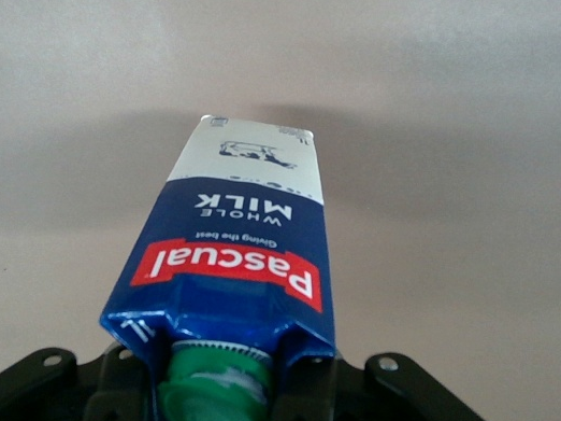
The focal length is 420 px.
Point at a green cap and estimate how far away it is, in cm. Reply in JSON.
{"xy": [214, 392], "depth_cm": 10.4}
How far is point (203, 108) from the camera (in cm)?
37.5
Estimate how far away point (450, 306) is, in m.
0.44
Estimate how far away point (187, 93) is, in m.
0.37
